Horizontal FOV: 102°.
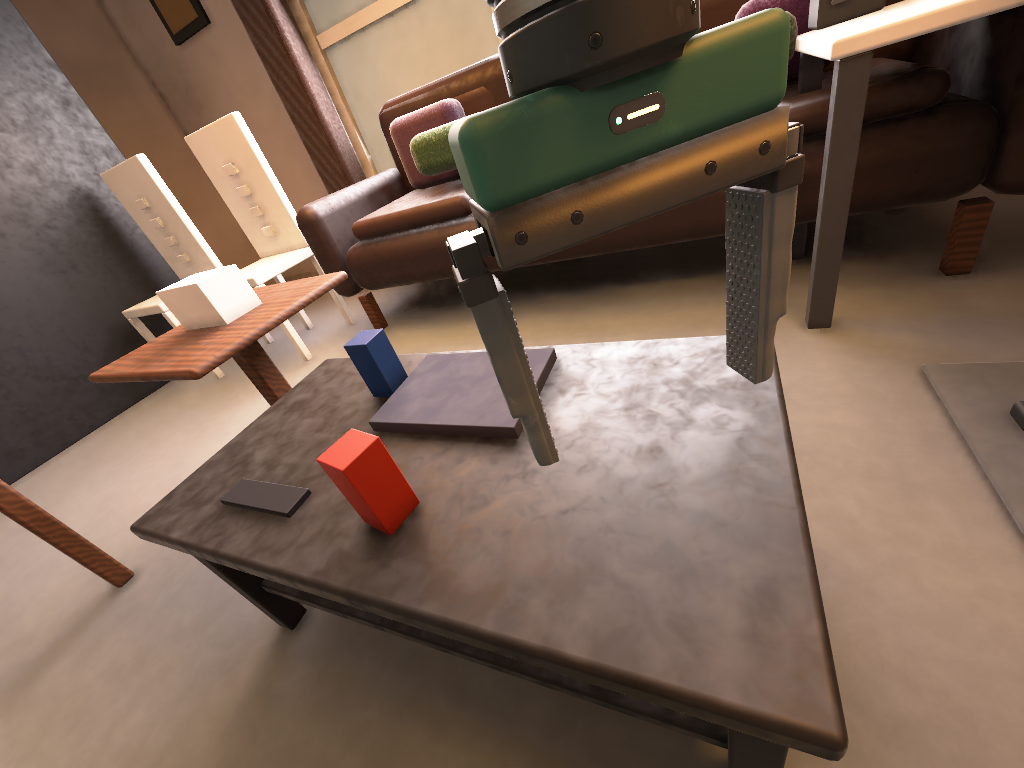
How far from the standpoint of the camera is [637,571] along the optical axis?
0.418 meters

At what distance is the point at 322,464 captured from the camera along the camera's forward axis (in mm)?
509

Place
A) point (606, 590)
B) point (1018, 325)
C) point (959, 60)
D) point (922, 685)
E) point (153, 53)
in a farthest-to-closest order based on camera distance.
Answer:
point (153, 53)
point (959, 60)
point (1018, 325)
point (922, 685)
point (606, 590)

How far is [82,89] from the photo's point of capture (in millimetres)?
2987

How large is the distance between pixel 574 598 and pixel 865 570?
0.653m

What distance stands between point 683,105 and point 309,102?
3.365 meters

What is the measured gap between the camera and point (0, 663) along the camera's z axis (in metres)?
1.151

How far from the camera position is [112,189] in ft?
7.866

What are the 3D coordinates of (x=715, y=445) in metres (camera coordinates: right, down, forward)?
(0.255, 0.077, 0.516)

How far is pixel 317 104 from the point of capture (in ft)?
8.817

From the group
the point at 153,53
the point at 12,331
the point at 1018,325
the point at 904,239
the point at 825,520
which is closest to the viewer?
the point at 825,520

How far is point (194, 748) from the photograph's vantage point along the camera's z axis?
2.677 ft

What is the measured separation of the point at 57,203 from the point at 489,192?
3473 mm

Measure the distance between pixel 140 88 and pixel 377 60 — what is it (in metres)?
2.241

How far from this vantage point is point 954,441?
2.853 ft

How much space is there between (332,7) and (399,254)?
1834 mm

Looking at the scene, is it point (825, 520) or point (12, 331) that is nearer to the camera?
point (825, 520)

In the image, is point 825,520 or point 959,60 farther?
point 959,60

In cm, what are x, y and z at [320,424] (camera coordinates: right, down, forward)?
(-39.5, 8.3, 84.9)

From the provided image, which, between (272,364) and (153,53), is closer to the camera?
(272,364)

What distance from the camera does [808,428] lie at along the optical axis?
100.1 centimetres

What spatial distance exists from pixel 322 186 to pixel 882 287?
367.9 cm

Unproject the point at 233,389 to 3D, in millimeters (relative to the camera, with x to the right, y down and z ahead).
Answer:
(-1568, 31, 2320)
